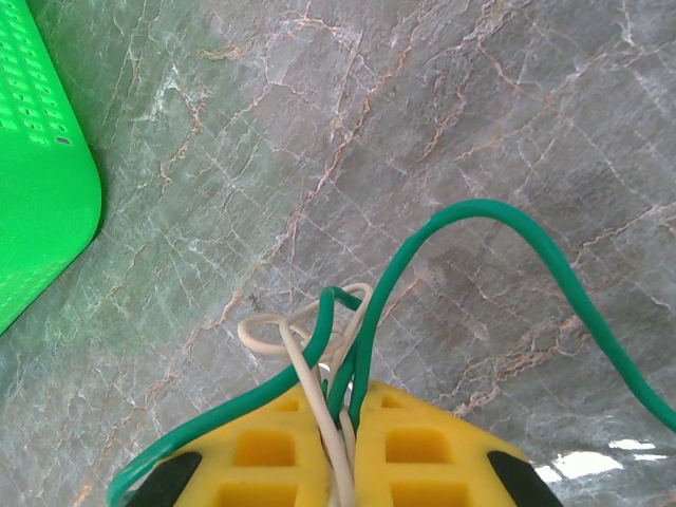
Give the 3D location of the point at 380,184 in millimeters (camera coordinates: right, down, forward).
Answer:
(13, -22, 136)

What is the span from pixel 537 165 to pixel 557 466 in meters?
0.085

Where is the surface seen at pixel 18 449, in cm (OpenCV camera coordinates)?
(-21.9, 13.5, 27.7)

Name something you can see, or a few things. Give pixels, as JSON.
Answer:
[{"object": "cream-white wire", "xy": [280, 336]}, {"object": "green wire", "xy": [507, 217]}]

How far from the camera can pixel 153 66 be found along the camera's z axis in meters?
0.184

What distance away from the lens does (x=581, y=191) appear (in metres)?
0.108

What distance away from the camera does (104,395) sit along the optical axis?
0.733ft

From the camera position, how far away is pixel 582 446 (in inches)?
4.44

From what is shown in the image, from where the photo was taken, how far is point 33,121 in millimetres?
177

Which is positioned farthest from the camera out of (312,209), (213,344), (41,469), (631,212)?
(41,469)

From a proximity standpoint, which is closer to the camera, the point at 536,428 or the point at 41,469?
the point at 536,428

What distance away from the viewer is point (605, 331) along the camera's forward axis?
108 mm

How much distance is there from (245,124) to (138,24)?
0.081 metres

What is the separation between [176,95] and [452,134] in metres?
0.122

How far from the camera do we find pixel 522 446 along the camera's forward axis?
0.395 ft

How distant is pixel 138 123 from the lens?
19.1 cm

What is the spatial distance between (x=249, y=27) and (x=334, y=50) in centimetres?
4.0

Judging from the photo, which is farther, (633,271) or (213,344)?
(213,344)
